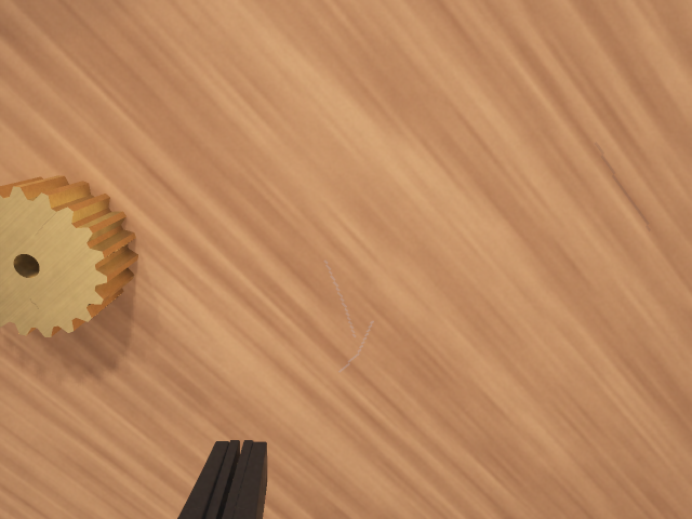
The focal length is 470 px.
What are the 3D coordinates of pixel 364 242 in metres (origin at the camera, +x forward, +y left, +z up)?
(0.151, -0.006, 0.005)

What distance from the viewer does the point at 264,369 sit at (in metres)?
0.166

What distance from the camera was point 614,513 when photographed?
0.610 feet

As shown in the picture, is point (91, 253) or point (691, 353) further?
point (691, 353)

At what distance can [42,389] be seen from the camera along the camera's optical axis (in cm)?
16.9

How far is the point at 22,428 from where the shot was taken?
0.573 ft

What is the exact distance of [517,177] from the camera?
14.4 cm

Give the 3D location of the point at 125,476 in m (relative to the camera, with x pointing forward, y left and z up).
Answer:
(0.181, 0.086, -0.085)

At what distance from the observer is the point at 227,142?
0.463 feet

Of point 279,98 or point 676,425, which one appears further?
point 676,425

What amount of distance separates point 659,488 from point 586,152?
13.7cm

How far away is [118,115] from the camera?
0.139 meters

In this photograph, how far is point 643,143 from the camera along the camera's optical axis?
141 mm

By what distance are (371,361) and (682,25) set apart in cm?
13.7

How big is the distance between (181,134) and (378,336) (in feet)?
0.300

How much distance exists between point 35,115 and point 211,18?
0.199 feet

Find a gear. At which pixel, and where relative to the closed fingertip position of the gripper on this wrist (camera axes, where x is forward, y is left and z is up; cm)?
(60, 254), offset (2.1, 5.6, 4.8)

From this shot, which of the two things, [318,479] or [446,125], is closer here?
[446,125]
